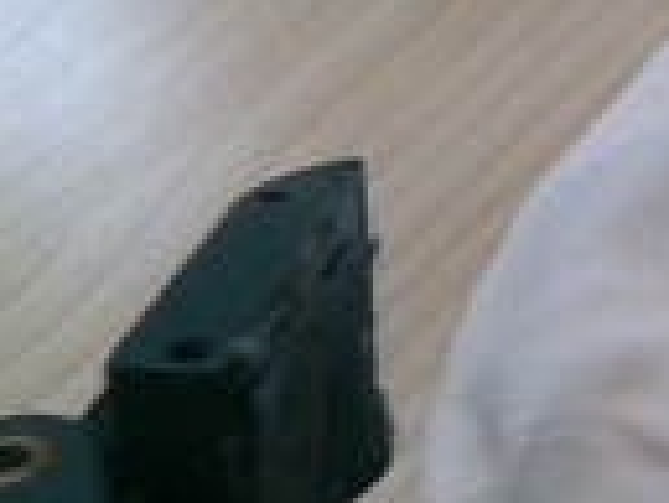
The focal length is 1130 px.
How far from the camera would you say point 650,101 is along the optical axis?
0.17m

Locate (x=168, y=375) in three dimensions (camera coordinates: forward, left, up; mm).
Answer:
(72, 9, -7)

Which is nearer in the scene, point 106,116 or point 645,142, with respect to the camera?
point 645,142

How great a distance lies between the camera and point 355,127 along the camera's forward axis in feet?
0.61

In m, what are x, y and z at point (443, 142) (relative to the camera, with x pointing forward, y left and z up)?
(0.179, -0.018, 0.017)

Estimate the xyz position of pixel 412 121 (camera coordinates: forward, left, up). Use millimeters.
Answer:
(184, -13, 21)

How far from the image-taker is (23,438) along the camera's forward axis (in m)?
0.08

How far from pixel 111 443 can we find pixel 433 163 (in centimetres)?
11.0

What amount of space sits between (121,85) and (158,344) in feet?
0.45

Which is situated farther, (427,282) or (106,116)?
(106,116)

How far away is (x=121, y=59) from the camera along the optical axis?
8.25 inches

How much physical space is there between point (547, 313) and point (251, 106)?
0.07 metres

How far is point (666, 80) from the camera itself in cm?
17.5

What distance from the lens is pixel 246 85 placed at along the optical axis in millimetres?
198

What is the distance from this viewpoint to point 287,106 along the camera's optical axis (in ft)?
0.63

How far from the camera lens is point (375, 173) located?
0.18 meters

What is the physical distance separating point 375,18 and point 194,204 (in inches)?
1.88

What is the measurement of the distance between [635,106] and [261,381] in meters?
0.12

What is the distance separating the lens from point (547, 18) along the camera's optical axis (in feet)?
0.63

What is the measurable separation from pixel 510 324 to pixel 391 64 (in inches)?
2.45
